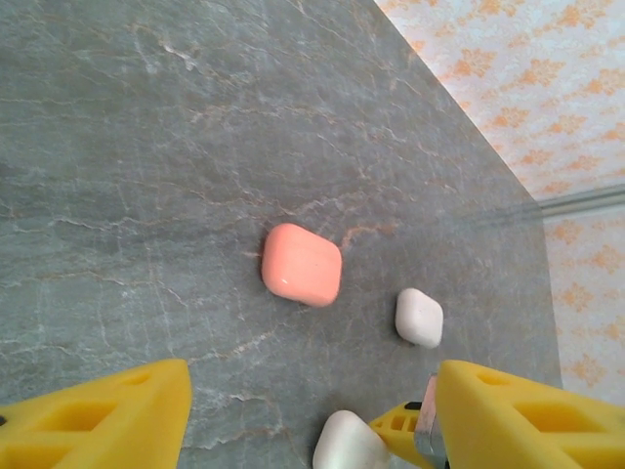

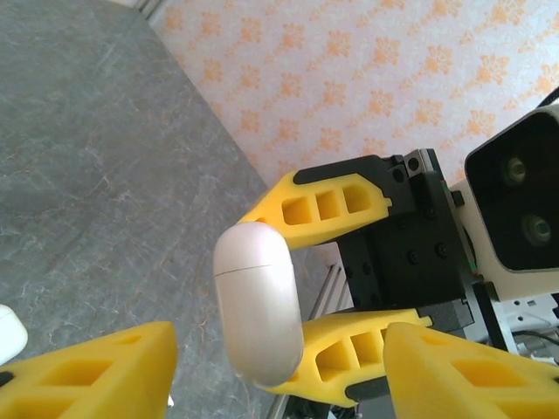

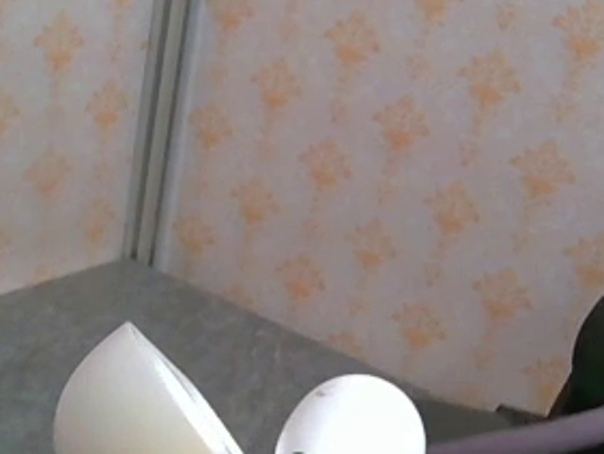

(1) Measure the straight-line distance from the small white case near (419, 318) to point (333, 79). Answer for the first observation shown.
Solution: 21.4 cm
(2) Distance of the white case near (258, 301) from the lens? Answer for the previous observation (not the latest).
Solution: 8.1 cm
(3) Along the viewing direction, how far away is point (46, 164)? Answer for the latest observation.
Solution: 83.8 cm
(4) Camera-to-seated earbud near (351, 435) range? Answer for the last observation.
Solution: 9.2 cm
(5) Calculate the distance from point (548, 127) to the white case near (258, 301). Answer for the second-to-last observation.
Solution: 9.3 cm
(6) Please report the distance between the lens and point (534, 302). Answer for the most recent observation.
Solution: 76.9 cm
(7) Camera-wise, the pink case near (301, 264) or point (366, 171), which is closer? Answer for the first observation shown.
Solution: The pink case near (301, 264)
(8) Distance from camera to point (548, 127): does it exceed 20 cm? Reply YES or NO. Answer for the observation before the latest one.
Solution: NO
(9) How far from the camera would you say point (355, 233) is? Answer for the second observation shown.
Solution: 17.6 cm
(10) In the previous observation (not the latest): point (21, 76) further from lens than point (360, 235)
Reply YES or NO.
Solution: YES
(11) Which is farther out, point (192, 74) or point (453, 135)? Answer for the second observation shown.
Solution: Point (192, 74)
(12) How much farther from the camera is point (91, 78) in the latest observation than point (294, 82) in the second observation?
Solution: 13.7 cm
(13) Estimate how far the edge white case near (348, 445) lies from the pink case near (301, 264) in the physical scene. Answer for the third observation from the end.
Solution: 11.3 cm
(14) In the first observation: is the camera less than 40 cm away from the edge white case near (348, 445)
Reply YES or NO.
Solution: YES
